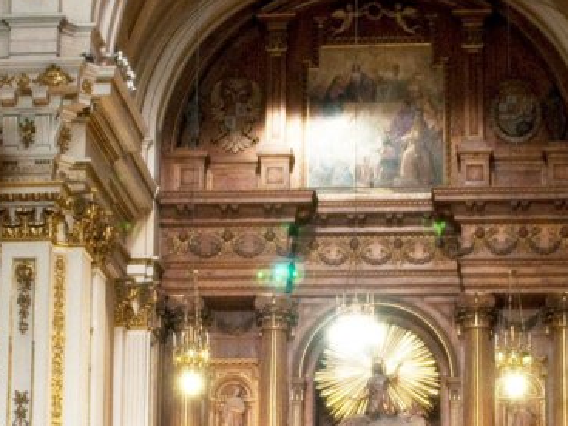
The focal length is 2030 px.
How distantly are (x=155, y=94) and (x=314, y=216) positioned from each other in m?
3.29

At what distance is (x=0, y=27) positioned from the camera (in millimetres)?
26349

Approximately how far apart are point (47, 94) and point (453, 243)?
32.2 ft

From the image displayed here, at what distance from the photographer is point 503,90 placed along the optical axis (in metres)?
34.2

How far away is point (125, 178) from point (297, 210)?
456cm

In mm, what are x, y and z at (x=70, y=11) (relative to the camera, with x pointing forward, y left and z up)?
(26350, 2778, 2618)

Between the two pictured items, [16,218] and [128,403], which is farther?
[128,403]

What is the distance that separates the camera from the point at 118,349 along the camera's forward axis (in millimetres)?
30464

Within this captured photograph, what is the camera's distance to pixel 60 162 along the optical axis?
25555mm

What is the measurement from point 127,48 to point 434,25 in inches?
244

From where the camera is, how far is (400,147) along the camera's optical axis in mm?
34123

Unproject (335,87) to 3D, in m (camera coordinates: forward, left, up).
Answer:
(34.38, -0.88, 2.14)

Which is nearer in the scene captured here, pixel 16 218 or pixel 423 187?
pixel 16 218

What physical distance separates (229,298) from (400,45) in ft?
17.2

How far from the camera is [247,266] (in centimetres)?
3333

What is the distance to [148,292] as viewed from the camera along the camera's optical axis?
102 ft

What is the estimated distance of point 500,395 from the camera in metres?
32.4

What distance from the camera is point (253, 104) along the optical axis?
34.4 m

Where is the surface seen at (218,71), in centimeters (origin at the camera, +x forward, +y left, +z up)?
(3450, 112, 241)

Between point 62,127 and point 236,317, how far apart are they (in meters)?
8.69
